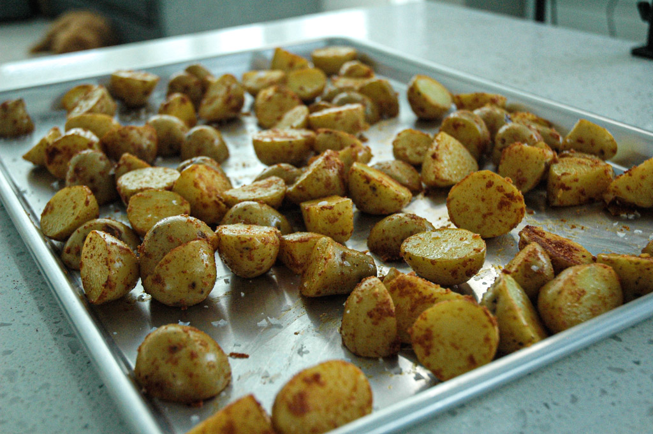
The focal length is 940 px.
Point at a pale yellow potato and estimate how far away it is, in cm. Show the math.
Location: (182, 364)
Edge pixels: (136, 357), (230, 373)
Span in the image = sqrt((230 - 136)**2 + (373 - 357)**2) = 95 px
True span ~ 4.2 cm
Distance from the camera = focal length * true span / span in the image = 940 * 4.2 / 95 = 41.6 cm
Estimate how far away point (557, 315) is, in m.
0.42
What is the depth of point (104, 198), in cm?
50.4
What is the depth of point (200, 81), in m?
0.60
